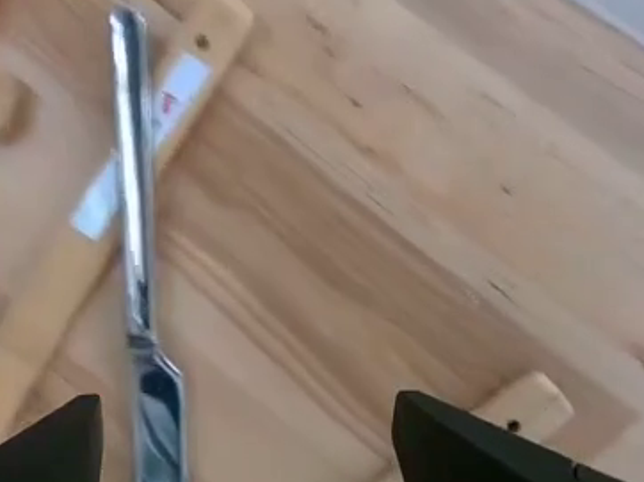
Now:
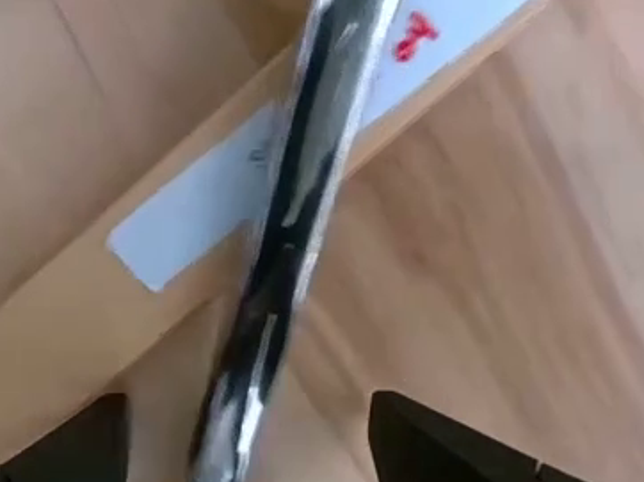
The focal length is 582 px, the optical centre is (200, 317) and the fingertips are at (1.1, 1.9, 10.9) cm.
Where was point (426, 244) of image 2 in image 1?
[225, 191]
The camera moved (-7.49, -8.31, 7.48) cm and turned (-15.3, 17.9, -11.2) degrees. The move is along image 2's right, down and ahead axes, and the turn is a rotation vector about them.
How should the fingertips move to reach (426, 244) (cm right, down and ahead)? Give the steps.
In image 1: (225, 191)
Lens distortion: small
Without the rotation = (225, 191) rotated by (15.3, -17.9, 11.2) degrees = (77, -4)
Disparity in x = 77 - 426 = -349 px
Pixels from centre = 77 - 200 = -123 px
Depth = (focal length * move right - pixels from centre * move ahead) / disparity = (582 * (-7.49) - (-123) * 7.48) / (-349) = (-4359.18 - (-920.04)) / (-349) = -3439.14 / (-349) = 9.9 cm
Right of the camera = (x - centre x) * depth / focal length = (426 - 200) * 9.9 / 582 = 3.8 cm
Down from the camera = (y - centre y) * depth / focal length = (244 - 317) * 9.9 / 582 = -1.2 cm
From the fingertips = (right, down, depth) - fingertips = (3.8, -1.2, 9.9) - (1.1, 1.9, 10.9) = (2.7, -3.1, -1.0) cm
Between the fingers? no
